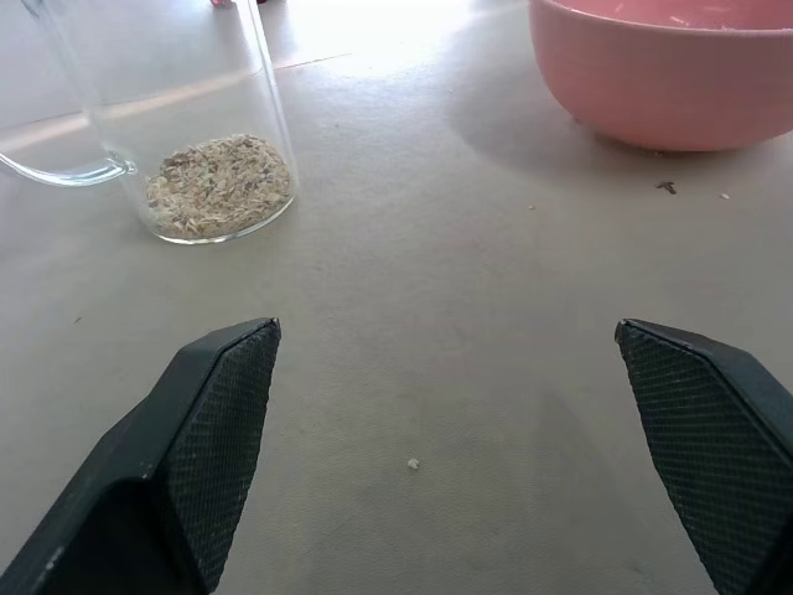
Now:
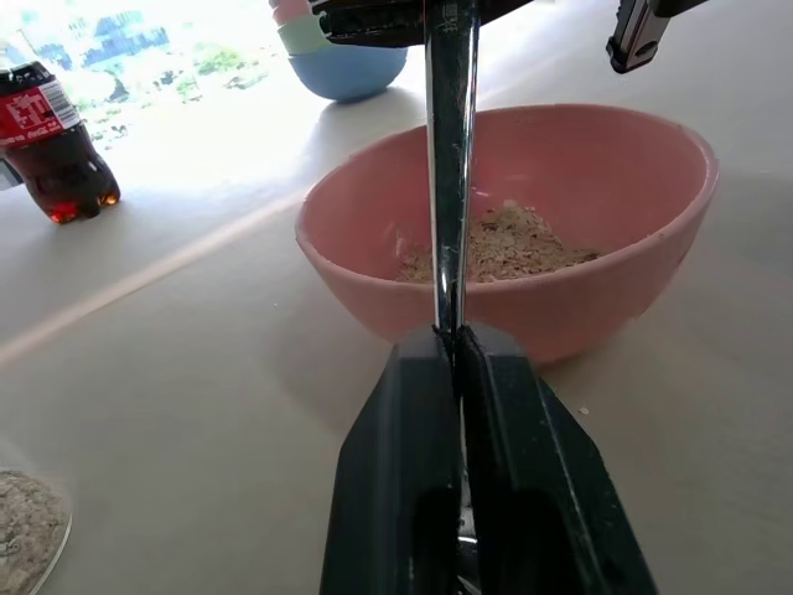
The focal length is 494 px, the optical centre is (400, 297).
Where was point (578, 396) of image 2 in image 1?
[711, 175]
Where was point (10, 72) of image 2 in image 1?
out of view
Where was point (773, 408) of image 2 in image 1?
out of view
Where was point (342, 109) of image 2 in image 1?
out of view
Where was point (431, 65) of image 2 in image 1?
out of view
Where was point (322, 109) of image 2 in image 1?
out of view
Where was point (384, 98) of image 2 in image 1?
out of view
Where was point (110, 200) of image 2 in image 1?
out of view
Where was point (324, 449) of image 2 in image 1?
[491, 171]
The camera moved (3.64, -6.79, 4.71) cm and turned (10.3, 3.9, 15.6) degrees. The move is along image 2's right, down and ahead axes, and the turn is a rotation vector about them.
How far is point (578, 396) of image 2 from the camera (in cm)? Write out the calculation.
In image 1: (711, 175)
Lens distortion: small
Corrected for the turn = (711, 175) rotated by (-10.3, -3.9, -15.6) degrees = (626, 200)
Disparity in y = 200 − 396 = -196 px
Pixels from centre = 200 − 297 = -97 px
Depth = (focal length × move down − pixels from centre × move ahead) / disparity = (494 × (-6.79) − (-97) × 4.71) / (-196) = (-3354.26 − (-456.87)) / (-196) = -2897.39 / (-196) = 14.8 cm
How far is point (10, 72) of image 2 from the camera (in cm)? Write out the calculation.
In image 1: out of view, so can't triangulate
Depth by eye ≈ 33.0 cm
